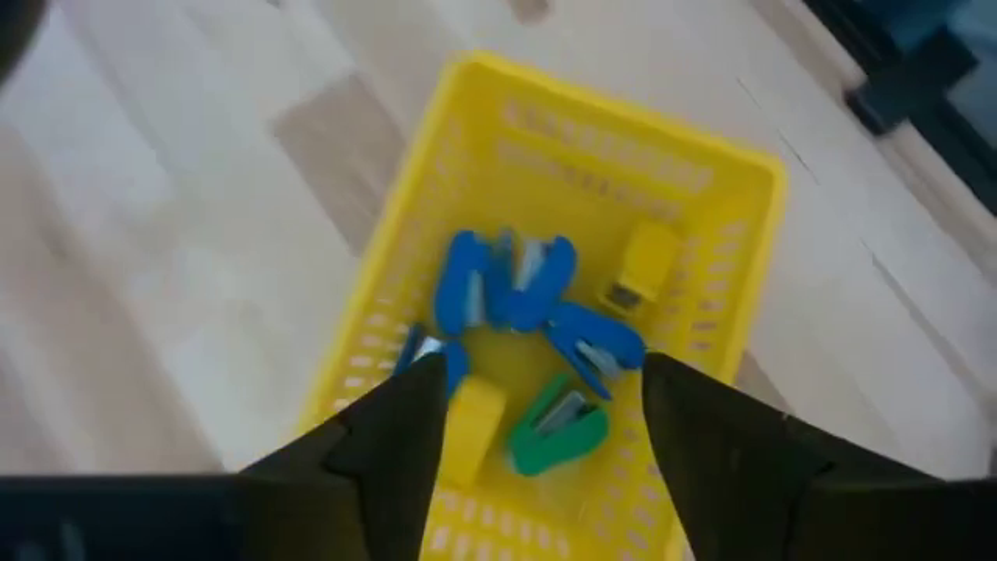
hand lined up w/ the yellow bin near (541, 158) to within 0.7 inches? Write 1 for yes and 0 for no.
0
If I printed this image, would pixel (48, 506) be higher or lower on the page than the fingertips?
In the image, pixel (48, 506) appears lower than the fingertips.
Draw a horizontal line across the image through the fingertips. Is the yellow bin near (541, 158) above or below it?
The yellow bin near (541, 158) appears above the fingertips in the image.
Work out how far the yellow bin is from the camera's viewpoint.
Looks like 7.8 inches.
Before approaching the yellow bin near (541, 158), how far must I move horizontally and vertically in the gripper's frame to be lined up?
Move 0.2 inches to the right and 1.4 inches up.
